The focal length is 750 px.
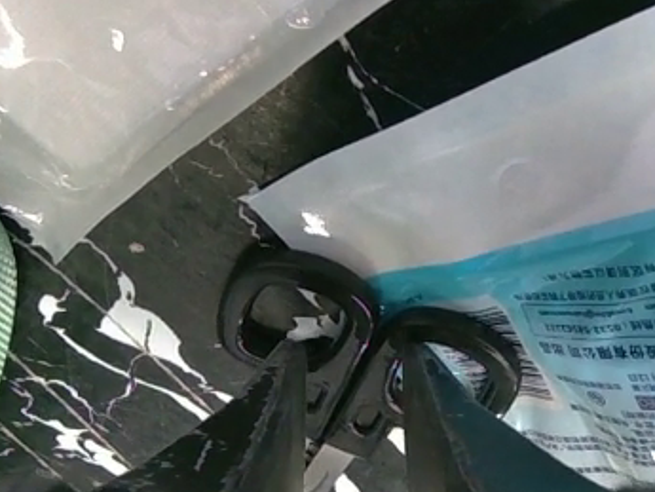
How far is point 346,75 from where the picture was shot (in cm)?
12.2

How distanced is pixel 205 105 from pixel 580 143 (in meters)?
0.059

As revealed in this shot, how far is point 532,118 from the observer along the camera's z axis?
0.115 metres

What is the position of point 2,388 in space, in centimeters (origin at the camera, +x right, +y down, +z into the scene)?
(-7.8, 3.4, 18.1)

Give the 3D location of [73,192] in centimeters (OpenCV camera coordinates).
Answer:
(-4.4, -0.9, 13.1)

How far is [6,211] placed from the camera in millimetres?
143

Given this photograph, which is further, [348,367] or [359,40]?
[348,367]

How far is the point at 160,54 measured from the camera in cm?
10.9

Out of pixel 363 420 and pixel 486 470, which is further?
pixel 363 420

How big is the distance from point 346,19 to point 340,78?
12 millimetres

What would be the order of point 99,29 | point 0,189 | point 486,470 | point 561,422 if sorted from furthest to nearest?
point 561,422
point 0,189
point 99,29
point 486,470

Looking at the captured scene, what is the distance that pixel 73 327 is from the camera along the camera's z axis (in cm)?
16.5

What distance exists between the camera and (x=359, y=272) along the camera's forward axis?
0.143 m

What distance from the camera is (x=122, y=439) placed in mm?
187

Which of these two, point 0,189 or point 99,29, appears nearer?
point 99,29

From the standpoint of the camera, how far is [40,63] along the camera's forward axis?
113mm

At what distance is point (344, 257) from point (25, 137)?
0.059m

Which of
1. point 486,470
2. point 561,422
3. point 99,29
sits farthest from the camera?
point 561,422

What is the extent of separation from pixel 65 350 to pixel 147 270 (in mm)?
34

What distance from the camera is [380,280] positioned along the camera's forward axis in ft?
0.468

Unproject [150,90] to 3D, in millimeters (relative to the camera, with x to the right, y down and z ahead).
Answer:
(-26, -23, 113)

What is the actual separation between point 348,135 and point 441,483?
0.208ft

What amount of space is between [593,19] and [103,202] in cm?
8.7
